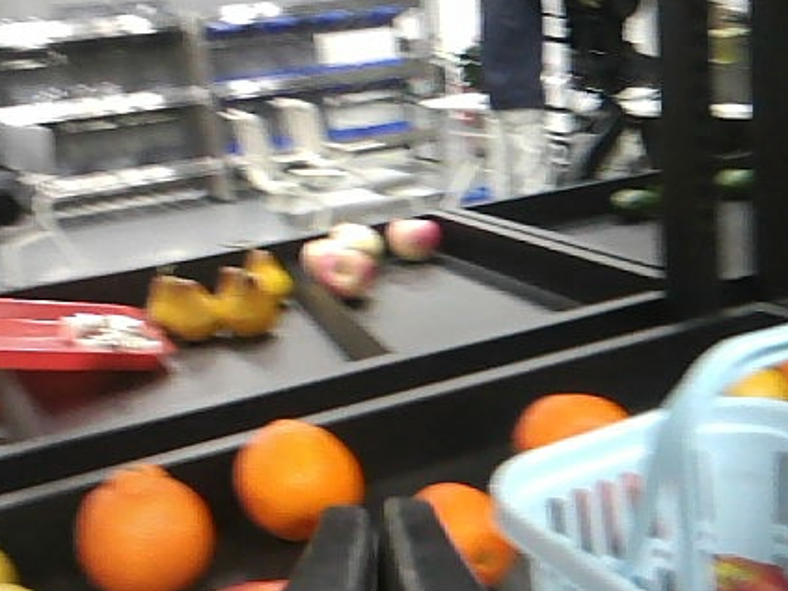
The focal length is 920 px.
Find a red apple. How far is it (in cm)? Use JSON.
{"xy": [414, 239], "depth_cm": 156.0}
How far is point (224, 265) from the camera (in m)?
1.483
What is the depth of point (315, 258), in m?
1.438
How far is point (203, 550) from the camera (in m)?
0.696
